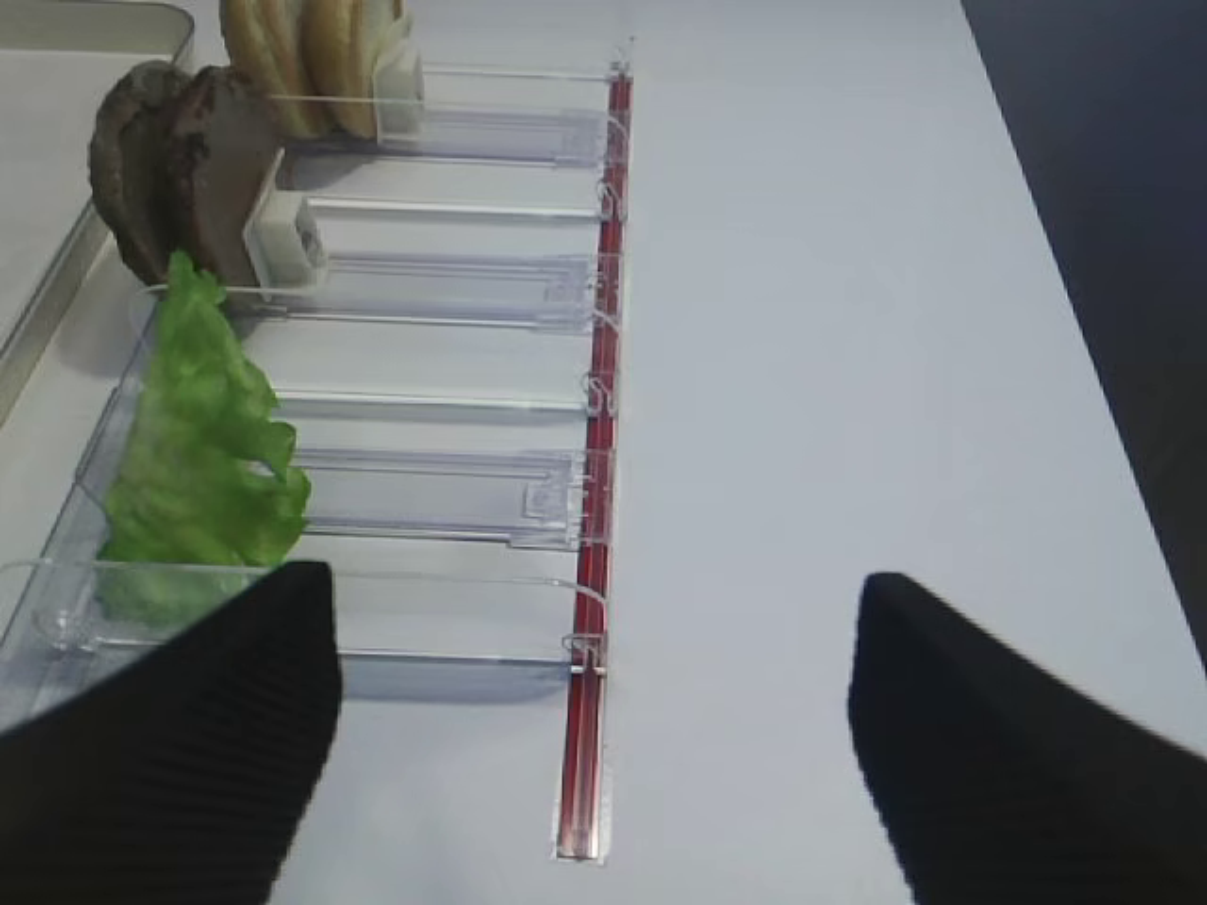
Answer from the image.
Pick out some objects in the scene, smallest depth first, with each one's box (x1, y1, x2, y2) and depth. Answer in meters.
- green lettuce leaf: [100, 253, 311, 624]; 0.276 m
- bread slice: [221, 0, 334, 140]; 0.389 m
- bread slice: [302, 0, 404, 140]; 0.392 m
- metal tray: [0, 0, 194, 422]; 0.497 m

